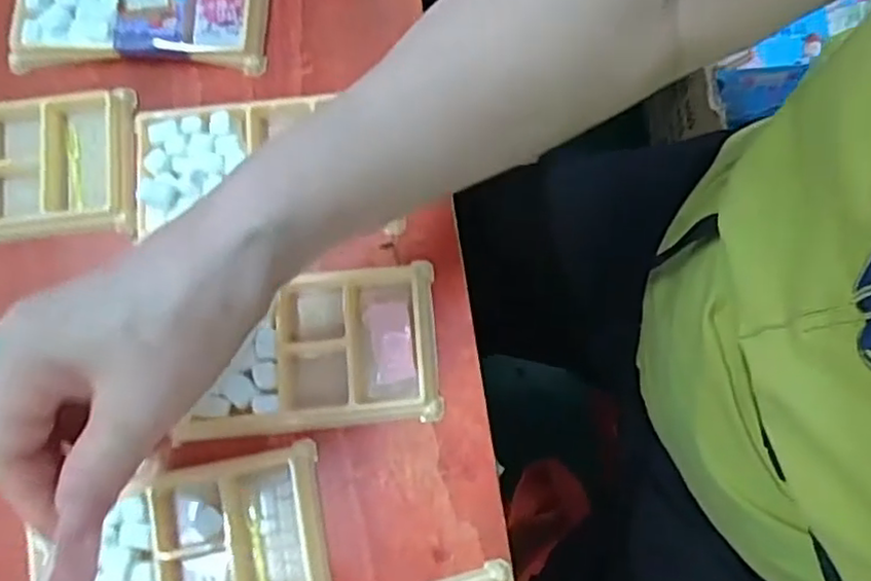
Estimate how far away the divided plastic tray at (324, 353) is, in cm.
33.6
